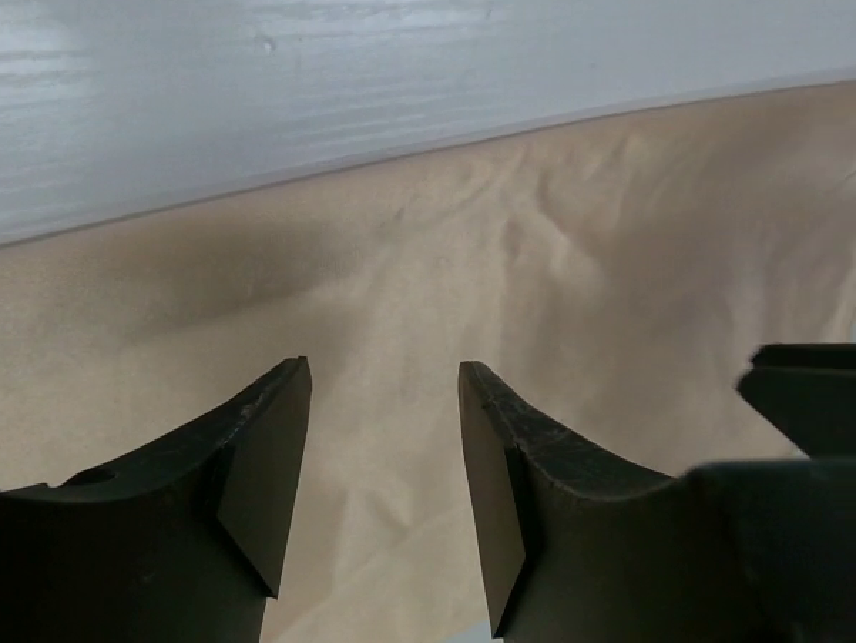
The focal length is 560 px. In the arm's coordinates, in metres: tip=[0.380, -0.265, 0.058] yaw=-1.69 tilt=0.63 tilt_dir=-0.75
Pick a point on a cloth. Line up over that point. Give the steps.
Cloth: pixel (614, 261)
Going straight down, the gripper lands at: (335, 312)
Offset right in the image ≈ 0.119 m
Offset up in the image ≈ 0.002 m
Image right, in the arm's axes = (cos(yaw), sin(yaw)) = (cos(-1.69), sin(-1.69)) = (-0.119, -0.993)
Image up, in the arm's axes = (-sin(yaw), cos(yaw)) = (0.993, -0.119)
Move = offset right · image right + offset up · image up = 0.119 · (-0.119, -0.993) + 0.002 · (0.993, -0.119) = (-0.012, -0.118) m
Target = tip + move = (0.380, -0.265) + (-0.012, -0.118) = (0.368, -0.383) m
Length of the move = √((-0.012)² + (-0.118)²) = 0.119 m
Already lined up (within 0.02 m)? 0.119 ≥ 0.02, so no
